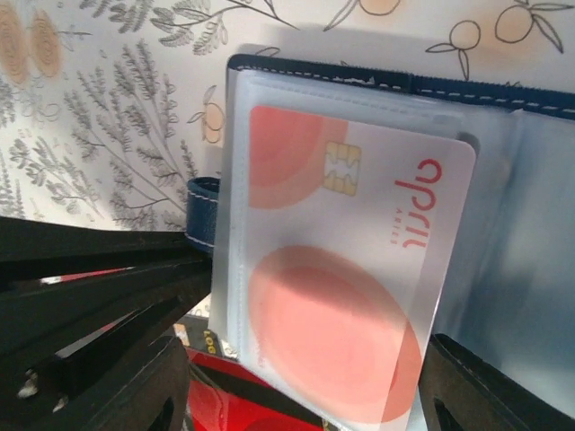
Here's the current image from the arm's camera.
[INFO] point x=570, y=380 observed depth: 8.1 centimeters.
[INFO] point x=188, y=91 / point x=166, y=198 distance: 4.7 centimeters.
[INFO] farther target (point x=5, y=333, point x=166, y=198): Point x=166, y=198.
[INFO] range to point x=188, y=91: 13.6 centimeters.
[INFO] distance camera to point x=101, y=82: 16.8 centimeters.
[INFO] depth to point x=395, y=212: 8.4 centimeters.
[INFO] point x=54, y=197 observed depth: 22.9 centimeters.
